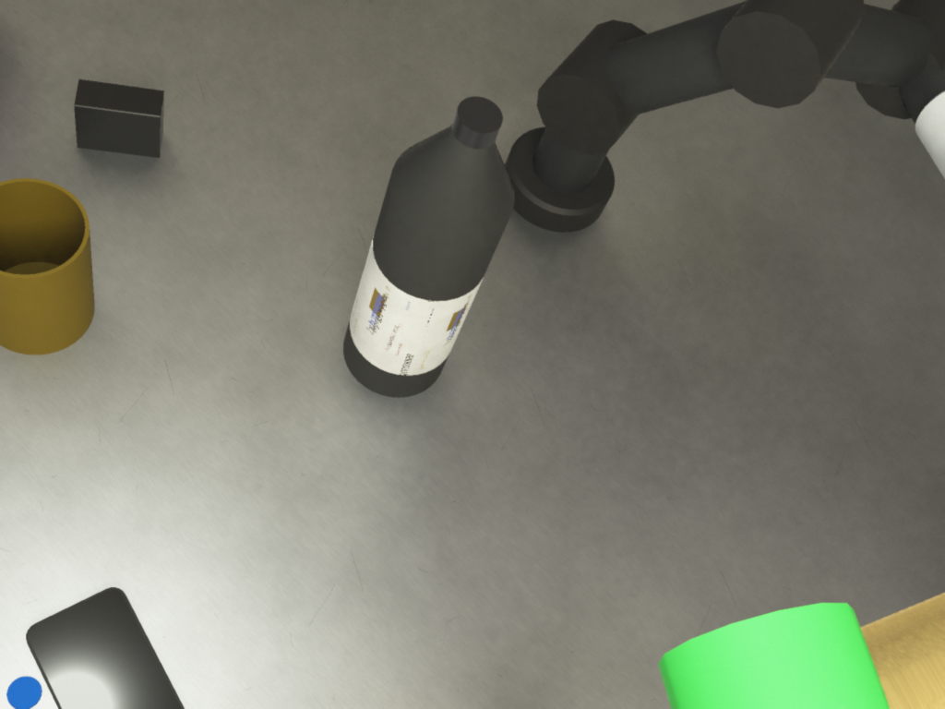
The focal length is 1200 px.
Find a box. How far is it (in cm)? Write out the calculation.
Location: (119, 118)
Opposite edges: (75, 113), (163, 124)
Apparent size = √((163 - 75)² + (124 - 113)²) = 89 px
Physical size ≈ 7.2 cm
Depth = focal length · physical size / apparent size = 1200 · 7.2 / 89 = 97.1 cm
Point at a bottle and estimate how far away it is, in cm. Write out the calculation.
Location: (429, 253)
Opposite edges: (376, 230), (489, 262)
Apparent size = √((489 - 376)² + (262 - 230)²) = 117 px
Physical size ≈ 8.4 cm
Depth = focal length · physical size / apparent size = 1200 · 8.4 / 117 = 86.2 cm
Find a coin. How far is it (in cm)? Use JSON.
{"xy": [24, 692], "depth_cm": 82.5}
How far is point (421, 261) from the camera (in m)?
0.836
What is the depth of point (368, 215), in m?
1.091
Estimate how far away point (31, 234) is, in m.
0.952
